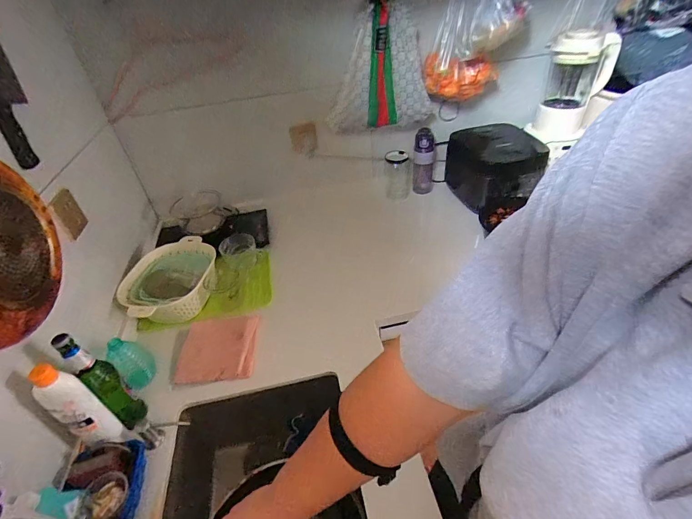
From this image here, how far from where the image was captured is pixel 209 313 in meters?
0.952

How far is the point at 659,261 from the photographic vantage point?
0.193 meters

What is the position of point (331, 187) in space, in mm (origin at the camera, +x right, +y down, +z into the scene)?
(-56, -282, 1394)

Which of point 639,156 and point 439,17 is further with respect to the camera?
point 439,17

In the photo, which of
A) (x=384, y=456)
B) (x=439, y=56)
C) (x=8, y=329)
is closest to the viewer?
(x=384, y=456)

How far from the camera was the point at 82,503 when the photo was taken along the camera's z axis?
0.583 m

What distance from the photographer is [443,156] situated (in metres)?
1.368

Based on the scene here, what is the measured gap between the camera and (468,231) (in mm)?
1554

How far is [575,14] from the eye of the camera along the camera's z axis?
117.1cm

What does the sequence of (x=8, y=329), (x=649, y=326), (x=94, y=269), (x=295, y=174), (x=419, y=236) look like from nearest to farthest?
(x=649, y=326), (x=8, y=329), (x=94, y=269), (x=295, y=174), (x=419, y=236)

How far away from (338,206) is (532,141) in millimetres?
735

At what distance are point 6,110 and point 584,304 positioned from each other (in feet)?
2.987

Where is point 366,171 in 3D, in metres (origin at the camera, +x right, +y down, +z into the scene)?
(0.076, -0.323, 1.317)

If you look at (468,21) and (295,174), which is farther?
(295,174)

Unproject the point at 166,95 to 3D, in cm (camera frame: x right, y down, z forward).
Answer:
(-54.8, -50.1, 109.4)

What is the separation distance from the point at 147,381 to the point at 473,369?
80.4cm

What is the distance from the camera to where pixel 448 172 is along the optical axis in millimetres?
1317

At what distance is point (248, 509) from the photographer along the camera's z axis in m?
0.415

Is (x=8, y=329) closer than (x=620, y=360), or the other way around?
(x=620, y=360)

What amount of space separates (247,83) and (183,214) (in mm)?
485

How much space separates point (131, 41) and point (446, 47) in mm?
893

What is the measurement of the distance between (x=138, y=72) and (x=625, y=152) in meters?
1.189

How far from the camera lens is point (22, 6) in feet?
2.797
